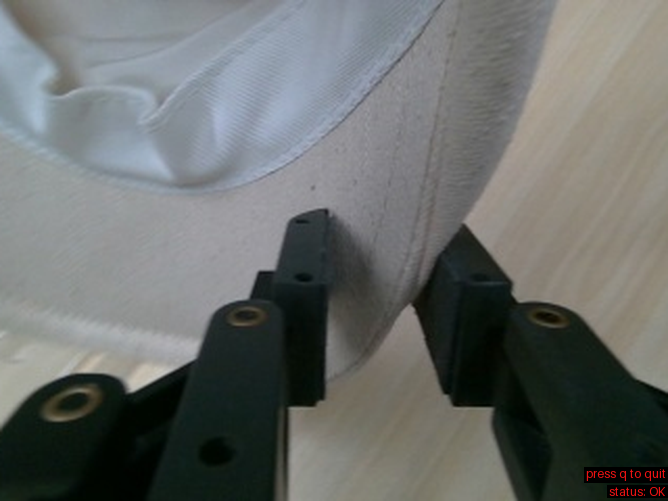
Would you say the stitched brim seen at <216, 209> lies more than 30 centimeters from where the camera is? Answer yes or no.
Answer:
No
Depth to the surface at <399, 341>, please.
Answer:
20.2 centimeters
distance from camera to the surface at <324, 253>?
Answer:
9.5 centimeters
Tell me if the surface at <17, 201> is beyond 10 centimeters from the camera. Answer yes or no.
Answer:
Yes
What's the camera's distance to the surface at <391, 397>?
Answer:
19.0 centimeters
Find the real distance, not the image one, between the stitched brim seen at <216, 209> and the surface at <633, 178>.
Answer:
19.4 centimeters
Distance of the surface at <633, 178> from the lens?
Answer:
21.1 centimeters
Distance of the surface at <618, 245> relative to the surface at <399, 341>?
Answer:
10.6 centimeters
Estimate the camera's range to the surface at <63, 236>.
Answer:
19.8 centimeters
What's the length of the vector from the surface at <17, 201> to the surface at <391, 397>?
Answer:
18.2 centimeters
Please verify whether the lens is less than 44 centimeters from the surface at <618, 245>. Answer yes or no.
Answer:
Yes
